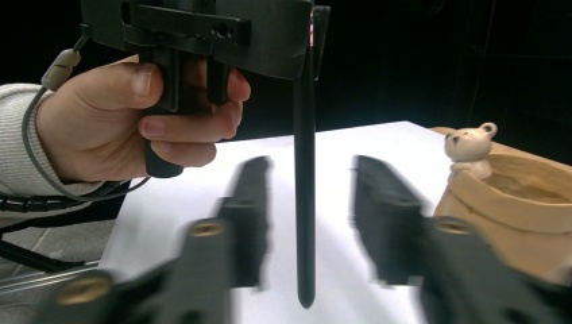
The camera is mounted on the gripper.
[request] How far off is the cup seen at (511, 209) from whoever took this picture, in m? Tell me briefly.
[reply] The depth of the cup seen at (511, 209) is 0.165m.
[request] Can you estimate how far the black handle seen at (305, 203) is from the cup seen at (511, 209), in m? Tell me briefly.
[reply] From the cup seen at (511, 209) to the black handle seen at (305, 203) it is 0.141m.
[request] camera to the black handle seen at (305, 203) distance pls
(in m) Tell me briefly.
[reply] The black handle seen at (305, 203) has a depth from the camera of 0.096m.
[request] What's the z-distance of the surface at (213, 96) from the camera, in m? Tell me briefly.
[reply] The surface at (213, 96) sits 0.153m from the camera.
